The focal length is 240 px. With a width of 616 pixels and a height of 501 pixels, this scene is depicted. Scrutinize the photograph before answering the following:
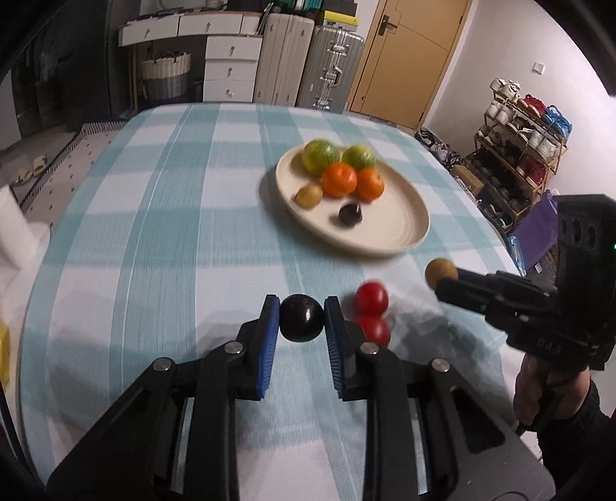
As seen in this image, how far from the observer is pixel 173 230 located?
0.693ft

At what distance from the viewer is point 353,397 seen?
6.6 cm

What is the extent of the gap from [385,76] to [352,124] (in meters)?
2.278

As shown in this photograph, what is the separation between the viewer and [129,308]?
5.96 inches

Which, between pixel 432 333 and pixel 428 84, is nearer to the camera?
pixel 432 333

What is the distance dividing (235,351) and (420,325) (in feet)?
0.644

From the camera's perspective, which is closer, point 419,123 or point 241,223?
point 241,223

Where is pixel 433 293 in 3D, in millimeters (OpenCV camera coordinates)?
(149, 59, 235)

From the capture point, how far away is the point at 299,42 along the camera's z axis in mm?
1172

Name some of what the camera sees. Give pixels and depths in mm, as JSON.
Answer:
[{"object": "dark plum", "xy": [301, 318], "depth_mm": 115}]

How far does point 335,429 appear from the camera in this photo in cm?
13.2

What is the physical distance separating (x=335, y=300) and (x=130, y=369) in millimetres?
159

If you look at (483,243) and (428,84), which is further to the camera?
(428,84)

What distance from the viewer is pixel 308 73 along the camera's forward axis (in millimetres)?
1369

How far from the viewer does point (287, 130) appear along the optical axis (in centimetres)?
40.1

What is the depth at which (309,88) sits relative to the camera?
1462 millimetres

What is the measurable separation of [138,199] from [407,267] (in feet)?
1.051

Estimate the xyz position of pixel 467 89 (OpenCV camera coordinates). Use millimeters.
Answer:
(1879, -1720, 1757)
